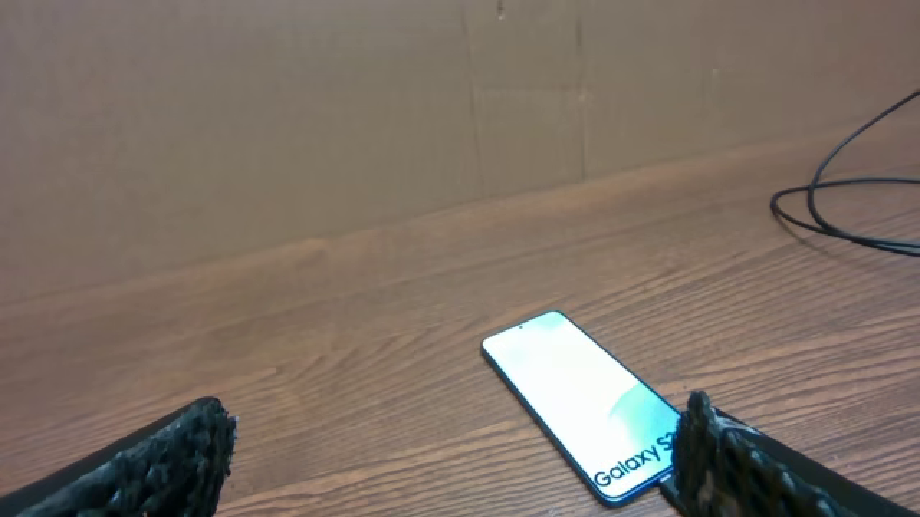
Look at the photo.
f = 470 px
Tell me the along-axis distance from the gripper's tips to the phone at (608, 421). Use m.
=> 0.14
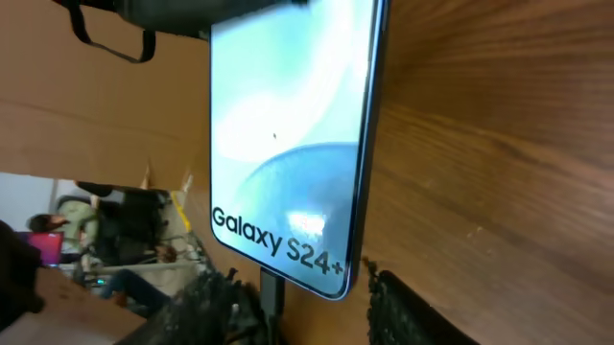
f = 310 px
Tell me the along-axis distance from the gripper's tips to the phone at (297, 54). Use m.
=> 0.04
